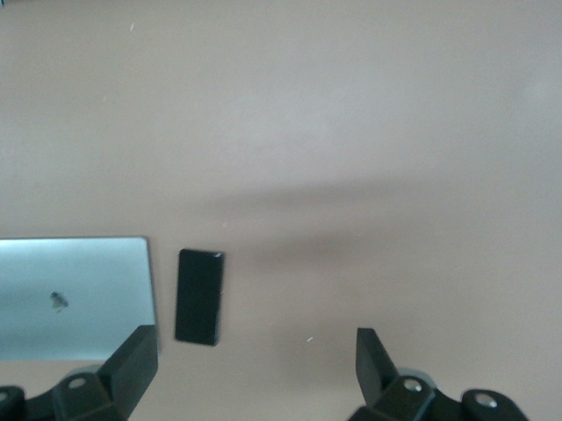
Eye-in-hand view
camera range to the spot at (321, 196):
0.515 metres
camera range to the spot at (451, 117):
0.485 metres
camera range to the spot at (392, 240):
0.521 metres
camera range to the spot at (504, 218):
0.506 metres
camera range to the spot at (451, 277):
0.526 metres
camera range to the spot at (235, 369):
0.573 metres
